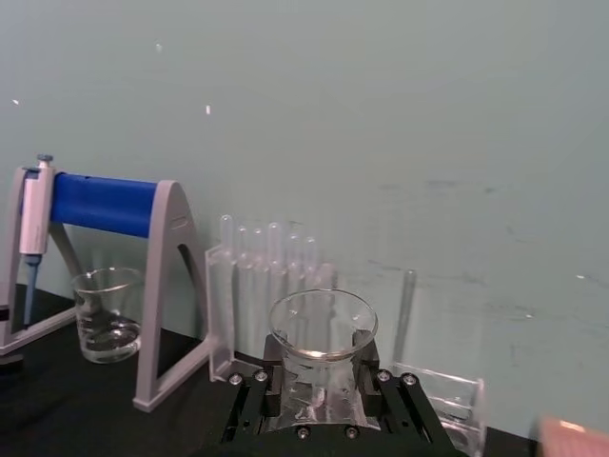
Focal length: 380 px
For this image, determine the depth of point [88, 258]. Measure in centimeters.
68.9cm
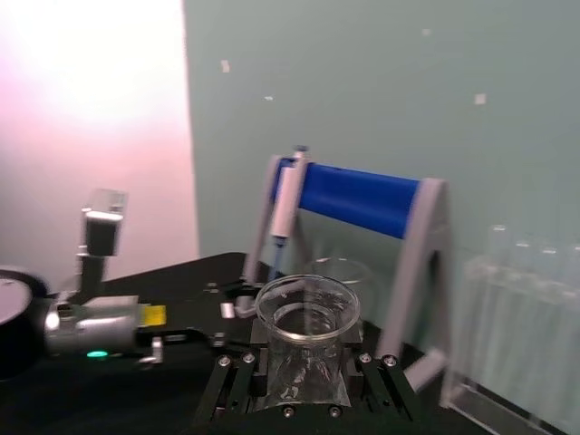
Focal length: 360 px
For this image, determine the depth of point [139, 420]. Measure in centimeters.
40.0cm
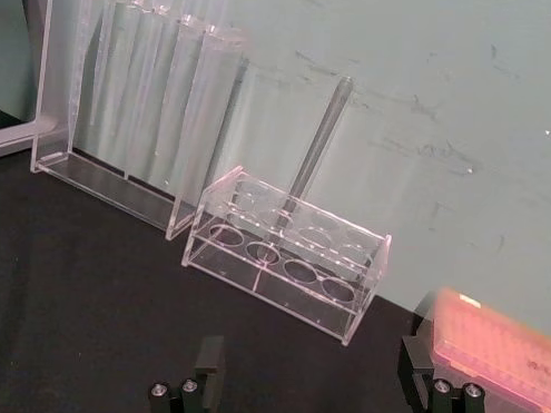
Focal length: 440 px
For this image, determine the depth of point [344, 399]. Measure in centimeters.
30.9cm
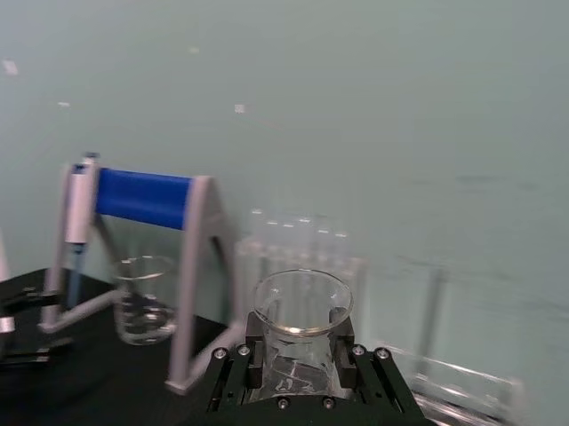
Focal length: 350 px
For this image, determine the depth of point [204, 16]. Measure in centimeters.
49.0cm
